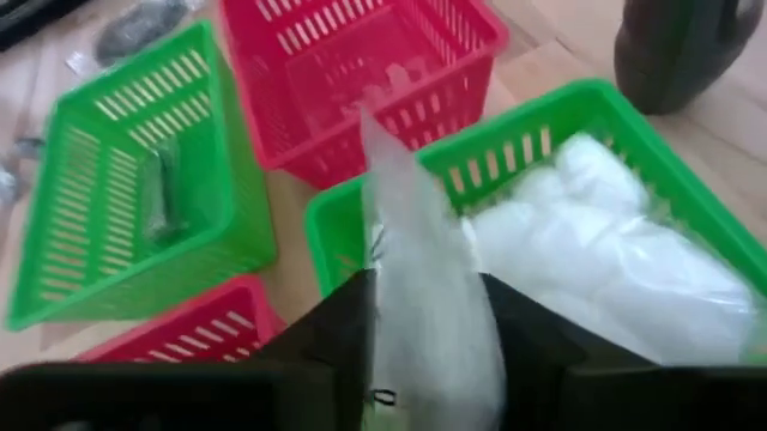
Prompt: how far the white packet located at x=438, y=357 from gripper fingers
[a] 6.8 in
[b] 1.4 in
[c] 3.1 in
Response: [b]

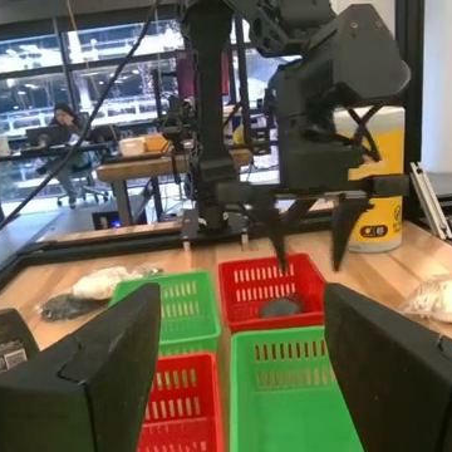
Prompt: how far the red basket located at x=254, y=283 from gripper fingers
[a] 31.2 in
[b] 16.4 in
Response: [b]

